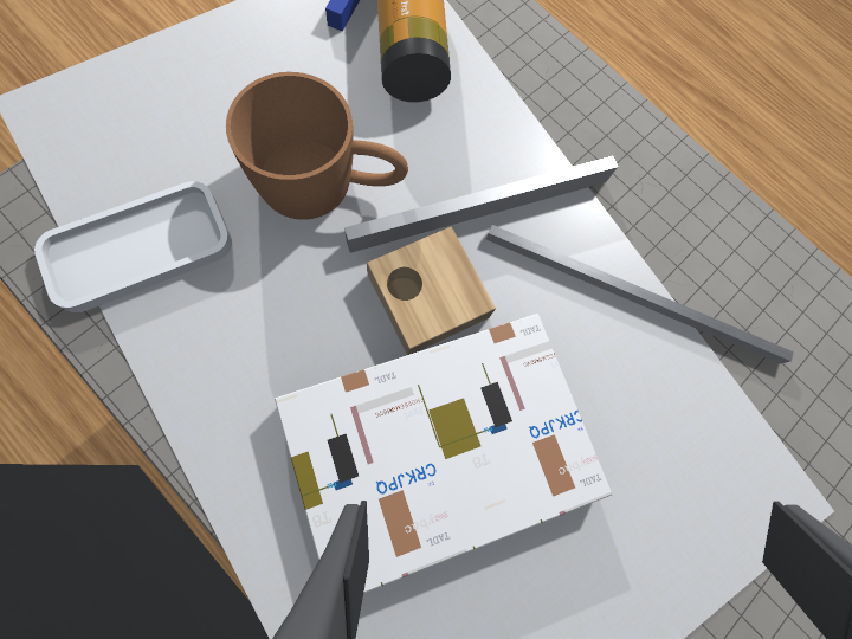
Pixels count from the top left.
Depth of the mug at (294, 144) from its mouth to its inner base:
0.070 m
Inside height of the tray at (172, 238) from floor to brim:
0.008 m
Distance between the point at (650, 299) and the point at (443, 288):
0.168 m
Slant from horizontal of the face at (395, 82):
90 deg
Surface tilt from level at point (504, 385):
0 deg
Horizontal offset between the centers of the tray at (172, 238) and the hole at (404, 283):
0.206 m
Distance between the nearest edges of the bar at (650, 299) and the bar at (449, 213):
0.014 m
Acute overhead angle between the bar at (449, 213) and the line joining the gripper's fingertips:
19 deg
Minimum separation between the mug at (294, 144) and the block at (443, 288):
0.048 m
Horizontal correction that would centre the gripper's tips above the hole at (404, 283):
0.142 m
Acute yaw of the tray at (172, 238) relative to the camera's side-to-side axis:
26 deg
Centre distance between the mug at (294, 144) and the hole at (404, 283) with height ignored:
0.129 m
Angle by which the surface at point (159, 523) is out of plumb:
0 deg
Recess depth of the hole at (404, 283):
0.024 m
